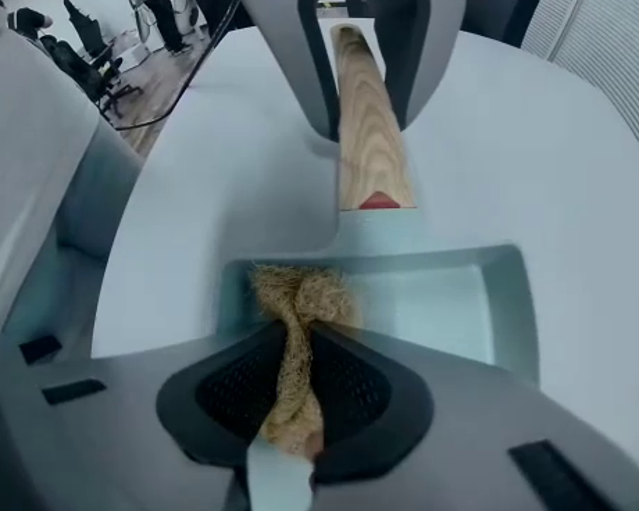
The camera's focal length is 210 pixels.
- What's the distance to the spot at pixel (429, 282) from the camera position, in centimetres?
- 12.2 cm.
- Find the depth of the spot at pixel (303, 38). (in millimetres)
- 64 mm, roughly.
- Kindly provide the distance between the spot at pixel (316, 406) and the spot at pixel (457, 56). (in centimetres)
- Just about 40.8 cm.
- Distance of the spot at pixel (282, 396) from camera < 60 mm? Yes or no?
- no
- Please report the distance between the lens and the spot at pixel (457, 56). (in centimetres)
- It's about 18.4 cm away.
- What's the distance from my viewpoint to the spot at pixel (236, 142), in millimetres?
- 162 mm or so.
